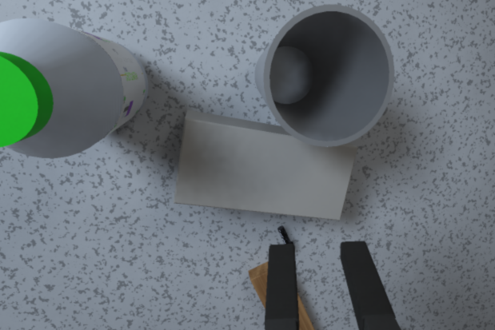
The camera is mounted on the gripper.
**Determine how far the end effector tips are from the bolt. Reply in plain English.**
It measures 17.4cm.

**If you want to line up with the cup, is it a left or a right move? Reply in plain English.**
That's right.

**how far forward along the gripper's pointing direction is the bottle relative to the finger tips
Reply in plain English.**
Looks like 0.8cm.

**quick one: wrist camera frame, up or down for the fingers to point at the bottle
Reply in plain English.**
Needs to go up.

